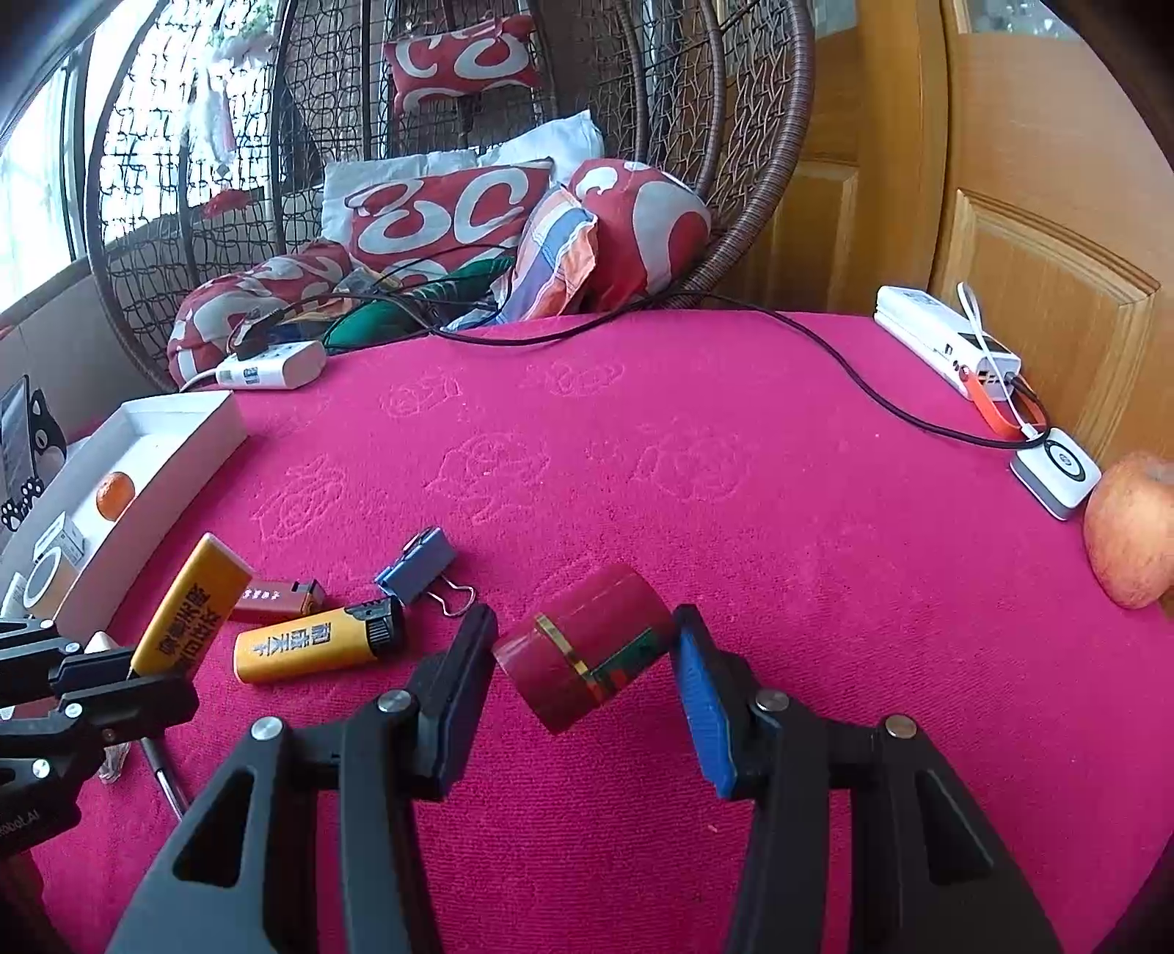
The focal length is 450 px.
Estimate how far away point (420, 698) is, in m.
0.08
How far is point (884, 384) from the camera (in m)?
0.27
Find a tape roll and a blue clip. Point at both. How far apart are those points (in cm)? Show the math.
Tape roll: at (572, 654), depth ≈ 9.8 cm
Blue clip: at (425, 558), depth ≈ 17.1 cm
Difference across the image ≈ 6.1 cm
Depth difference = 17.1 − 9.8 = 7.3 cm
Straight-line distance = √(difference across the image² + depth difference²) = √(6.1² + 7.3²) = 9.5 cm
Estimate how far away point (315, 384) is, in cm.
33.4
